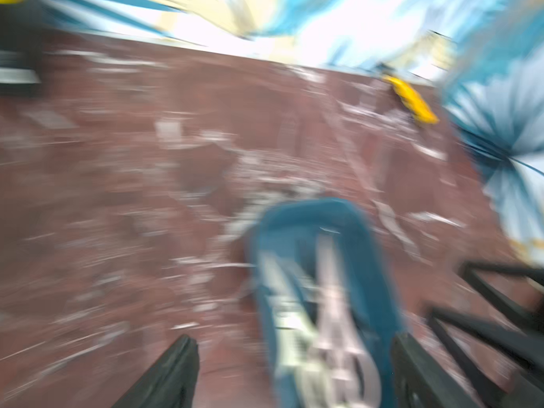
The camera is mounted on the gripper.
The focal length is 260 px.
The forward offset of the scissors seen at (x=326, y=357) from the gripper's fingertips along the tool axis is 12.9 cm.
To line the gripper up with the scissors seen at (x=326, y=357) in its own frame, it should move 3.8 cm to the right and 20.5 cm down.
